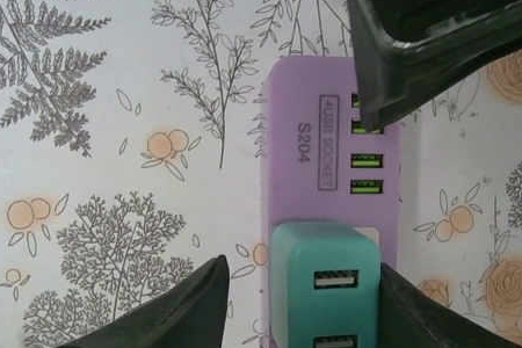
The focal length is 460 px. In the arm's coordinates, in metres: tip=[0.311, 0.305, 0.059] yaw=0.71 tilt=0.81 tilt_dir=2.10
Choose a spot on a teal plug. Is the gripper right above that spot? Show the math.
Teal plug: pixel (324, 297)
Where the gripper would land: (297, 271)
Gap right in the image ≈ 0.003 m
Gap up in the image ≈ -0.001 m
Image right, in the arm's axes = (cos(yaw), sin(yaw)) = (cos(0.71), sin(0.71)) = (0.758, 0.652)
Image up, in the arm's axes = (-sin(yaw), cos(yaw)) = (-0.652, 0.758)
Move = gap right × image right + gap up × image up = 0.003 × (0.758, 0.652) + (-0.001) × (-0.652, 0.758) = (0.003, 0.001) m
New position = tip + move = (0.311, 0.305) + (0.003, 0.001) = (0.314, 0.306) m
Distance to move = √(0.003² + 0.001²) = 0.003 m
Lined up (within 0.02 m)? 0.003 < 0.02, so yes
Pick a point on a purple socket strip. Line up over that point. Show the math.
Purple socket strip: pixel (306, 133)
Where the gripper would land: (297, 271)
Gap right in the image ≈ 0.006 m
Gap up in the image ≈ 0.046 m
Image right, in the arm's axes = (cos(yaw), sin(yaw)) = (cos(0.71), sin(0.71)) = (0.758, 0.652)
Image up, in the arm's axes = (-sin(yaw), cos(yaw)) = (-0.652, 0.758)
Move = gap right × image right + gap up × image up = 0.006 × (0.758, 0.652) + 0.046 × (-0.652, 0.758) = (-0.025, 0.039) m
New position = tip + move = (0.311, 0.305) + (-0.025, 0.039) = (0.286, 0.344) m
Distance to move = √((-0.025)² + 0.039²) = 0.046 m
Already lined up (within 0.02 m)? 0.046 ≥ 0.02, so no
